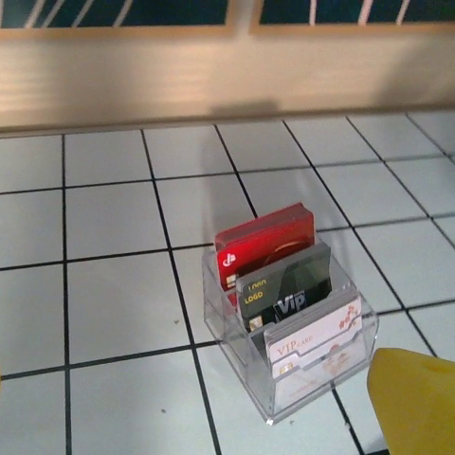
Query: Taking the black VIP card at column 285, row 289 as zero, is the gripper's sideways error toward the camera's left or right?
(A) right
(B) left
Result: (B)
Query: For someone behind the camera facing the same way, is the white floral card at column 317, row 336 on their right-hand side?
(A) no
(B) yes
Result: (B)
